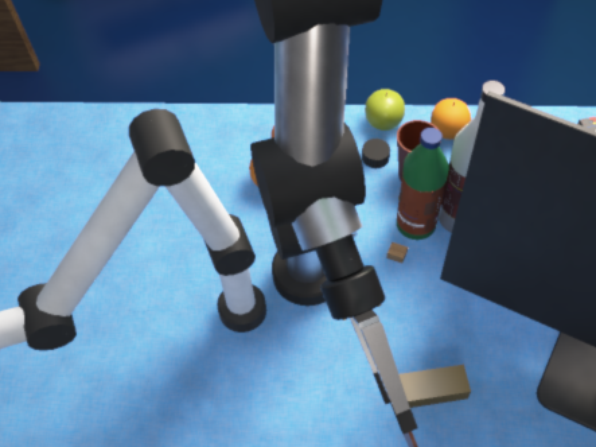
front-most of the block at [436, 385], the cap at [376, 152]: the block
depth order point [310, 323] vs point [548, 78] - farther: point [548, 78]
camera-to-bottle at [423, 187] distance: 43.5 in
